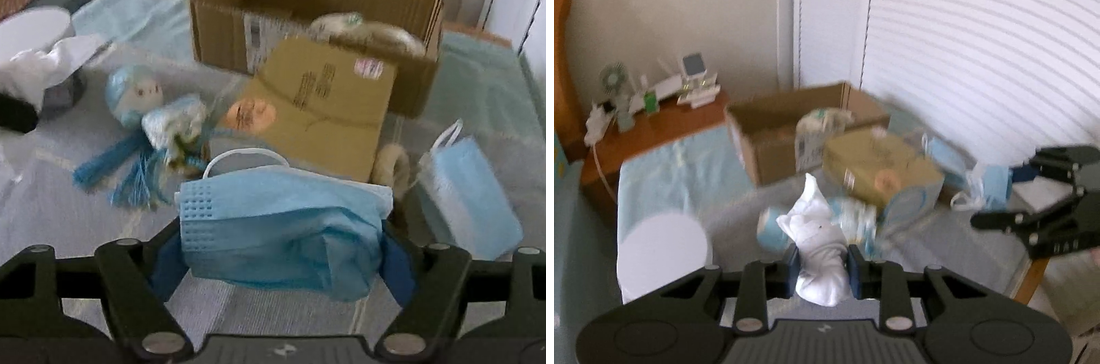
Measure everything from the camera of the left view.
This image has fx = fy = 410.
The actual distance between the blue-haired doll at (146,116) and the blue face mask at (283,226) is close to 20.9 cm.
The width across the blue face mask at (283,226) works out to 3.9 cm.
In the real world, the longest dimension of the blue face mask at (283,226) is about 6.0 cm.
